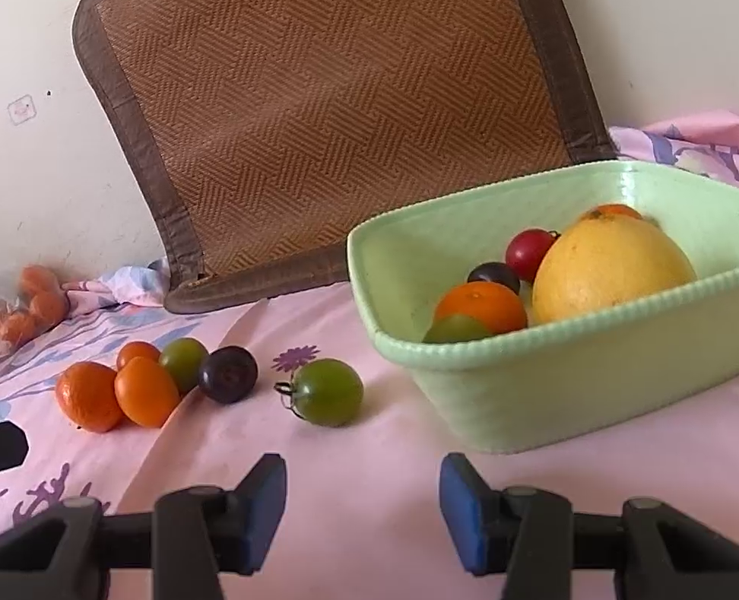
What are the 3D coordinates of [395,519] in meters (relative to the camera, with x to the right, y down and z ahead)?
(0.009, 0.070, 0.172)

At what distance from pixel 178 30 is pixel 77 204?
0.681 feet

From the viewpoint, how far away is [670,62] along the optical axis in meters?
0.407

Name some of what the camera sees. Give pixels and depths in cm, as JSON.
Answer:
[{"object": "pink cloth", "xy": [715, 452], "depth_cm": 15.5}, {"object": "green tomato", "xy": [328, 392], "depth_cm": 22.1}, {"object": "yellow fruit", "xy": [609, 266], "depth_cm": 17.7}, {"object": "basin", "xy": [601, 369], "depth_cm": 16.2}]

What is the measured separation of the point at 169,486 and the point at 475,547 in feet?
0.529

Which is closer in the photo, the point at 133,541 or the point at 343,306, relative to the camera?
the point at 133,541

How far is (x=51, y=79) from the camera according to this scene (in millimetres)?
457

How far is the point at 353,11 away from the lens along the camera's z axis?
403mm

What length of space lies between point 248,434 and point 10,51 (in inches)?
18.88

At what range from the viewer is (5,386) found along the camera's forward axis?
0.379 metres

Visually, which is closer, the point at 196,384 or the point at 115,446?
the point at 115,446

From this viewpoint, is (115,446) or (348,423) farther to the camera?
(115,446)

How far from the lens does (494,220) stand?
309mm

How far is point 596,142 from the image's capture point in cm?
41.8

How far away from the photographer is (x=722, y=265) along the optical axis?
22.6 cm

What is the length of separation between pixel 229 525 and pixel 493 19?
0.409 metres

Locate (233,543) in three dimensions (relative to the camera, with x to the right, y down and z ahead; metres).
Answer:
(-0.023, 0.042, 0.090)

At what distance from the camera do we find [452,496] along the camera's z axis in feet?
0.379
